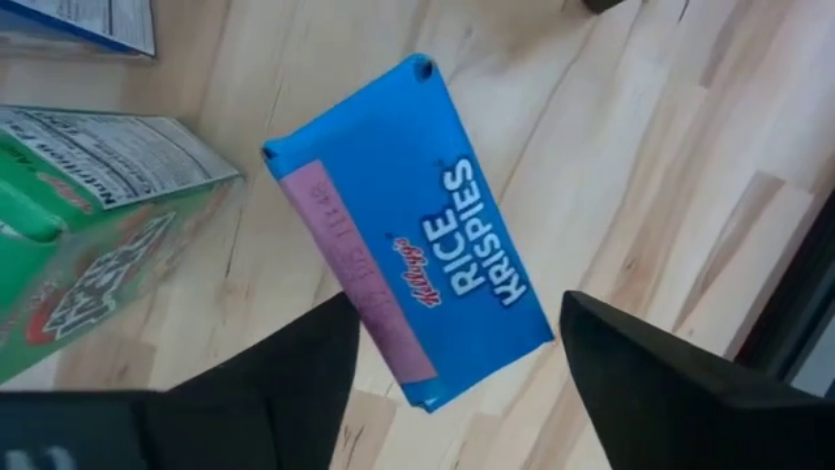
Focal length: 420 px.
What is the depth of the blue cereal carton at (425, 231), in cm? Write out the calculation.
Physical size ≈ 4.0 cm
Opposite edges: (341, 282), (489, 193)
Size in pixels = √((489 − 341)² + (282 − 193)²) = 173 px
Distance from the camera = focal length × physical size / size in pixels = 420 × 4.0 / 173 = 9.7 cm
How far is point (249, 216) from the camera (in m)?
0.205
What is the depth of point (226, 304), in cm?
21.3
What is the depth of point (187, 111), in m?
0.192
